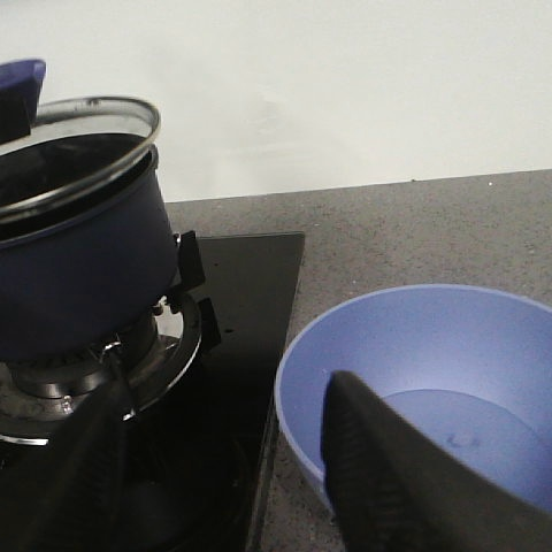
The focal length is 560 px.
1. Along the line the hand is pointing, how far ahead of the fingertips does the blue bowl at (x=482, y=367) lie in inches? Format: JSON
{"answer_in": 6.8}
2. Lateral shift needed to align the end effector with the blue bowl at (x=482, y=367) in inches? Format: JSON Positive means left.
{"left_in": -5.7}
